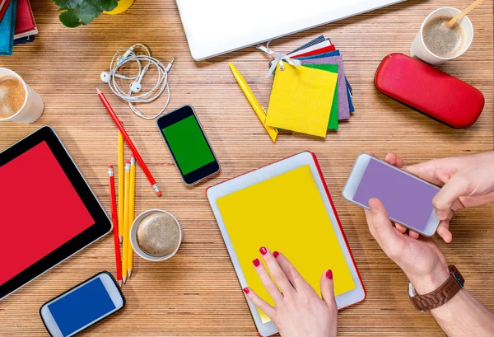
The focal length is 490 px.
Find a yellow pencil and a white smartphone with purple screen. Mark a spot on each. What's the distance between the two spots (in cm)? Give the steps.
Yellow pencil: at (126, 221), depth ≈ 73.1 cm
White smartphone with purple screen: at (393, 194), depth ≈ 71.0 cm
Gap in the image plane ≈ 39.5 cm
Depth gap = 73.1 − 71.0 = 2.1 cm
Distance = √(gap in the image plane² + depth gap²) = √(39.5² + 2.1²) = 39.6 cm
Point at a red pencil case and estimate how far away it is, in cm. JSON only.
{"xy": [429, 91], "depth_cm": 72.6}
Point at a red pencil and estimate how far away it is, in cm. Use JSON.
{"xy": [115, 224], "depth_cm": 73.5}
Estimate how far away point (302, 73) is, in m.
0.730
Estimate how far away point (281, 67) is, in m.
0.729
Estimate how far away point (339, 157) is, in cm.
74.8
